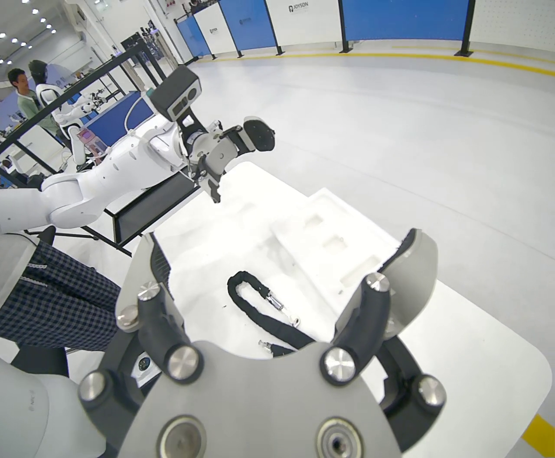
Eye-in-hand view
How far is it from the spot at (x=181, y=10) over to the foam tray @ (x=330, y=234)? 20.7 ft
Is the spot at (x=302, y=209) nearer to the point the photo was taken from than the spot at (x=486, y=194)? Return a boolean. True
The foam tray @ (x=330, y=234) or the spot at (x=181, y=10), farther from camera? The spot at (x=181, y=10)
I need to know: is the spot at (x=318, y=49) nearer the camera than the spot at (x=356, y=135) is? Return a boolean. False
Distance of the spot at (x=467, y=200) from camera < 2 ft? Return a boolean. False
How far does the spot at (x=341, y=189) lie from the point of view of this shot? 4.7 ft
Measure the spot at (x=467, y=200) to the spot at (x=356, y=135), straight line. 3.1 ft
Q: distance between the spot at (x=302, y=209) and the spot at (x=341, y=189)? 3.2 ft
